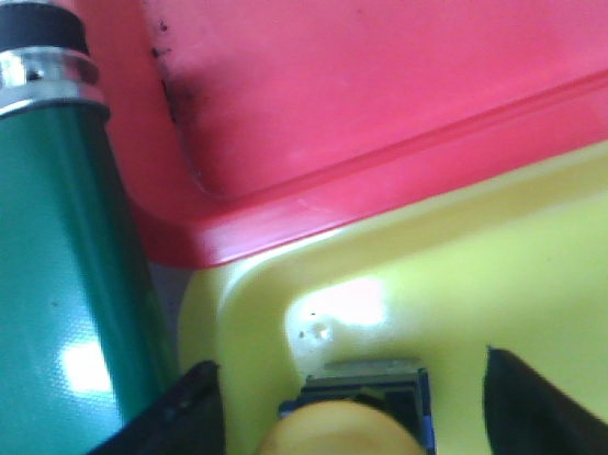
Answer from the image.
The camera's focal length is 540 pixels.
Splitting the image down the middle, would the right piece hold less or more of the yellow tray at <564, 262> than the left piece?
More
If the yellow tray at <564, 262> were slid straight up to the top edge of the photo, would it still be in the right half?
Yes
